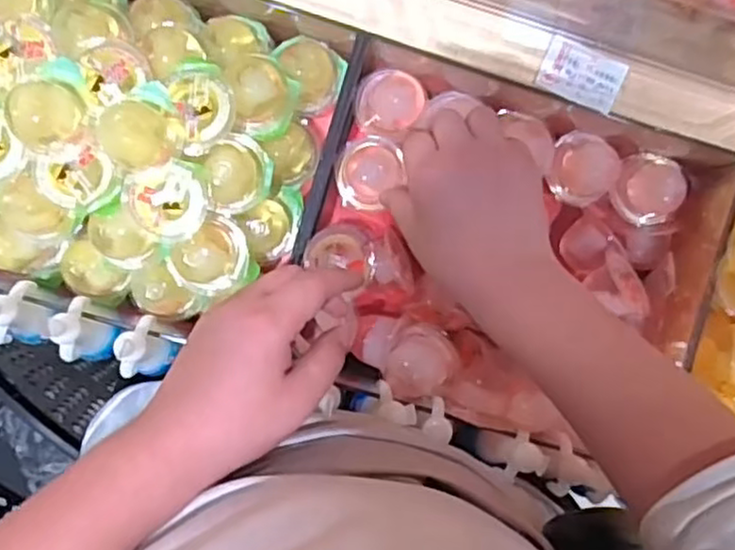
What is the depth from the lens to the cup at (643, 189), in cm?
56.8
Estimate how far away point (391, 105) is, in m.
0.52
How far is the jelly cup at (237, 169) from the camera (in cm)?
48.5
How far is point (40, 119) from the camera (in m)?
0.42
